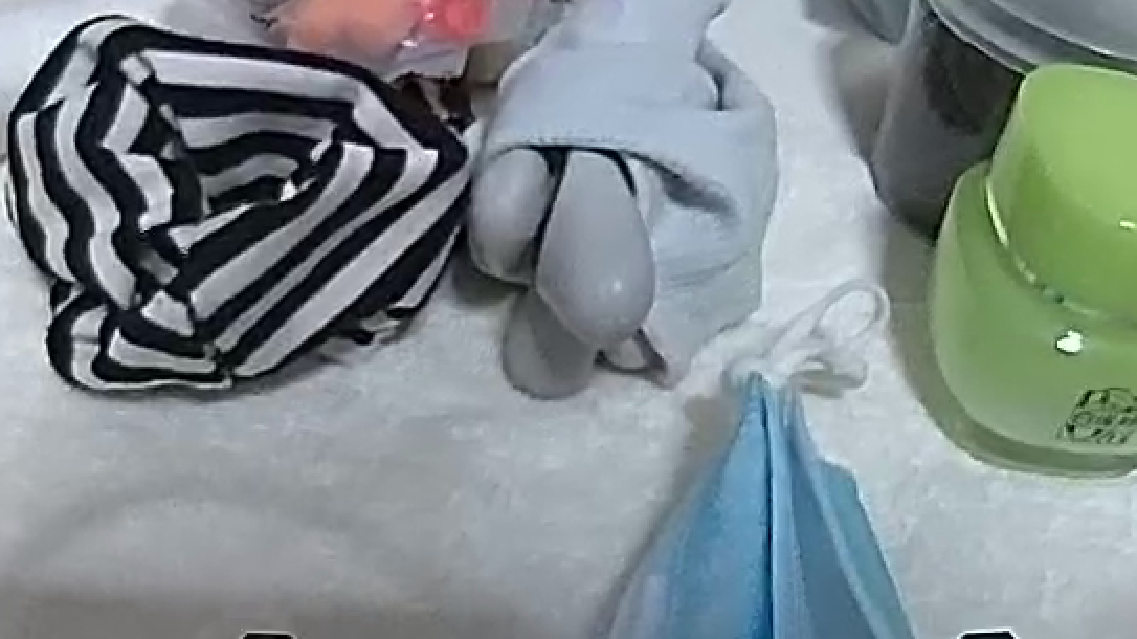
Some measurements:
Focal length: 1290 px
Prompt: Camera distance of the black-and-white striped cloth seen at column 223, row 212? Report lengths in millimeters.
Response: 196

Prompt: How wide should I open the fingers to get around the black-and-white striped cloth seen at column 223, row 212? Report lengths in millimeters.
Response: 55

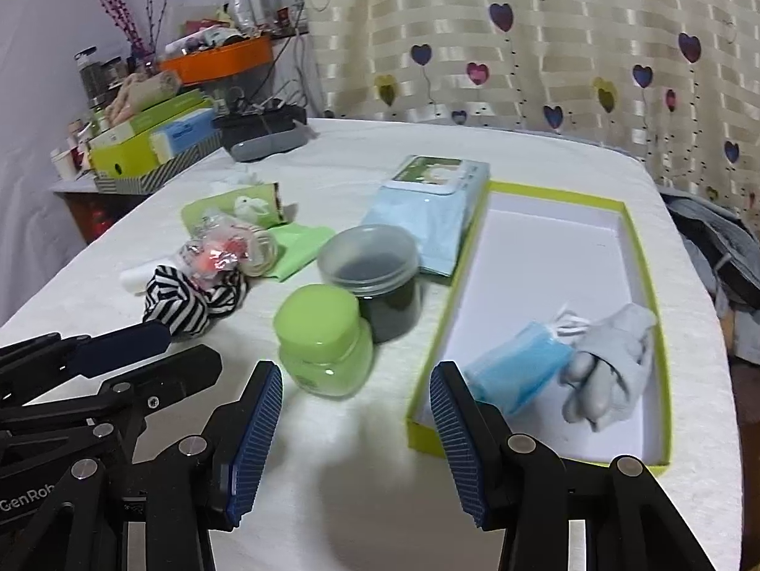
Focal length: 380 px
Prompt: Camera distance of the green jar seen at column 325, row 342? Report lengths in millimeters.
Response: 205

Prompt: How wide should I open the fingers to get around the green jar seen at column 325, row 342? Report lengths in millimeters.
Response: 56

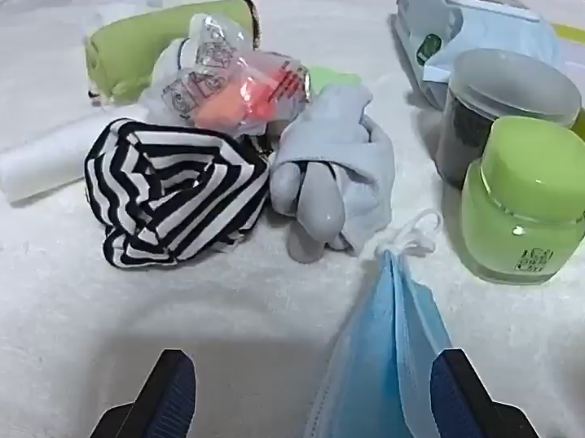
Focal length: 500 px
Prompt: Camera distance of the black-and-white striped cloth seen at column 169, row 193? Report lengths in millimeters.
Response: 196

